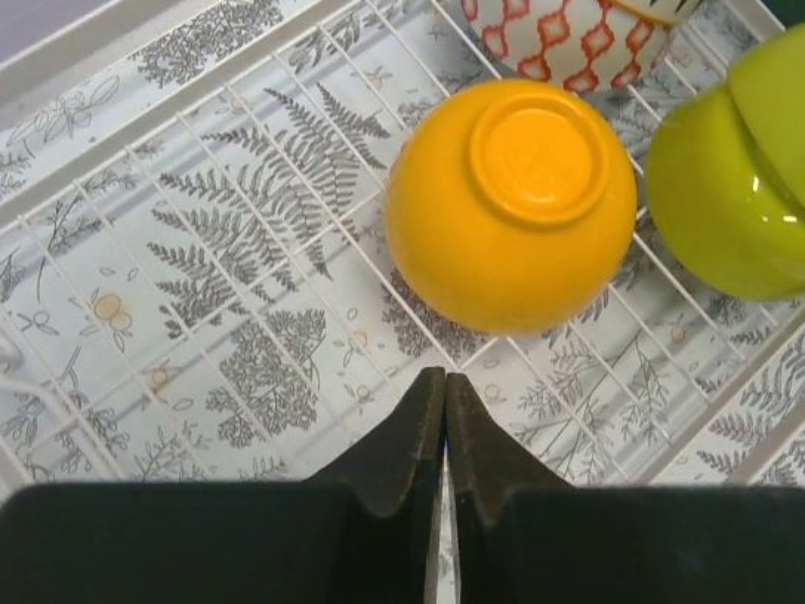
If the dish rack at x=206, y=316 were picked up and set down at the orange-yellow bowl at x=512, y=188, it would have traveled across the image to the right.
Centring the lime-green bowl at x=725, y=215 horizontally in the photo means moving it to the left.
